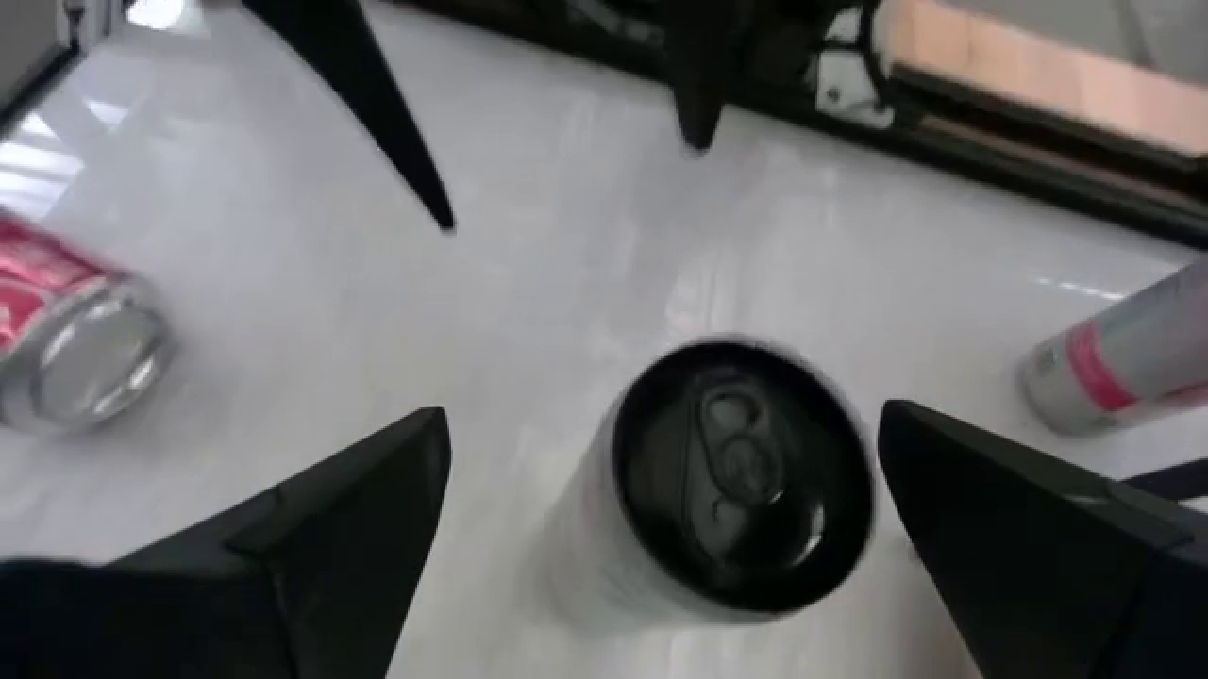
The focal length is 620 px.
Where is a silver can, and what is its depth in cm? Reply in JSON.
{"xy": [1114, 376], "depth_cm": 29.1}
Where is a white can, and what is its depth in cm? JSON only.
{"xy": [669, 498], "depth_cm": 11.4}
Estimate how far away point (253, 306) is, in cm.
28.0
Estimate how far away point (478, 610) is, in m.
0.240
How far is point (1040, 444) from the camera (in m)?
0.326
